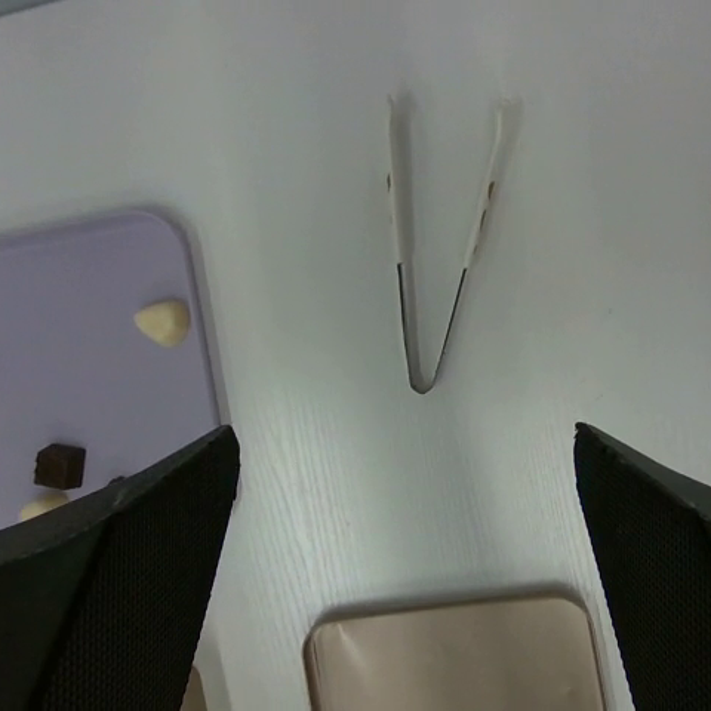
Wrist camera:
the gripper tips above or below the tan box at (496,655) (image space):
Above.
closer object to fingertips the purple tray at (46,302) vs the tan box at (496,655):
The tan box.
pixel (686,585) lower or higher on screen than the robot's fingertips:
Lower.
